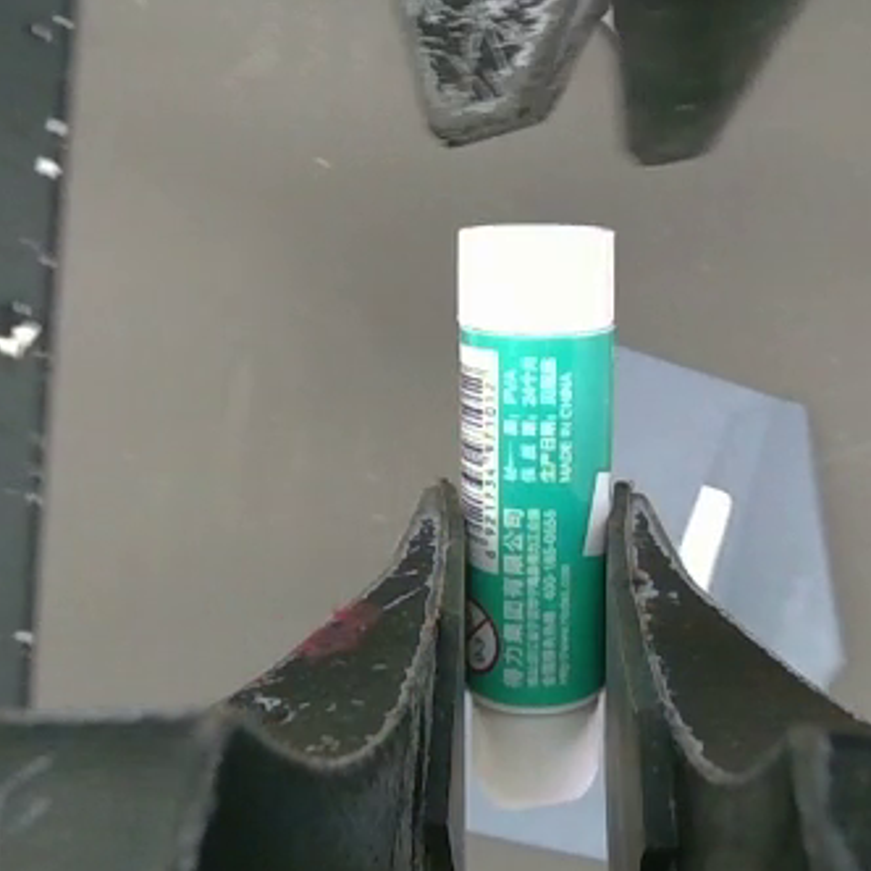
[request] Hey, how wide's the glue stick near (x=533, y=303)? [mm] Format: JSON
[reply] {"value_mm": 17}
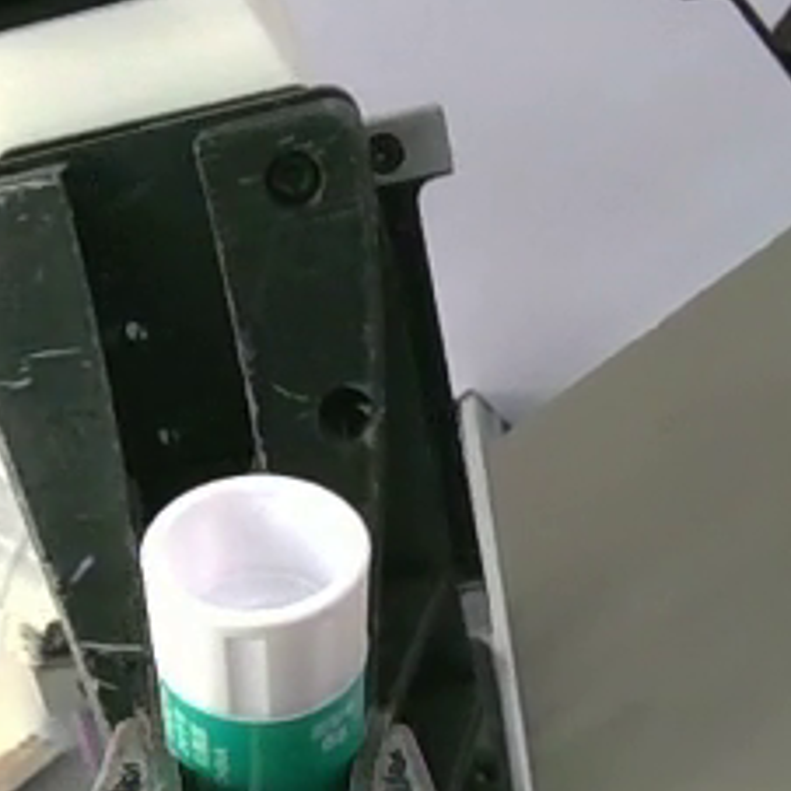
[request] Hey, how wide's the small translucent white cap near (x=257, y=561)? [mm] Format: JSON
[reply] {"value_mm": 18}
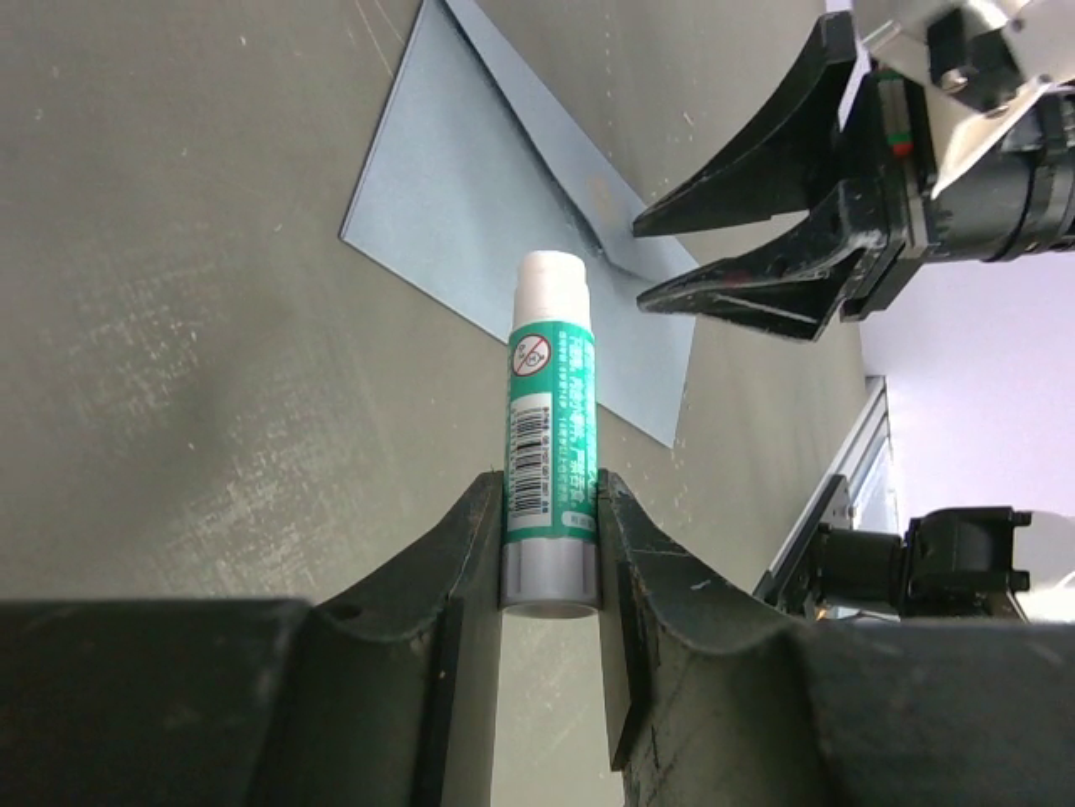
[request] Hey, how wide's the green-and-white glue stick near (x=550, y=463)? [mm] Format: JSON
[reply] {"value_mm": 18}
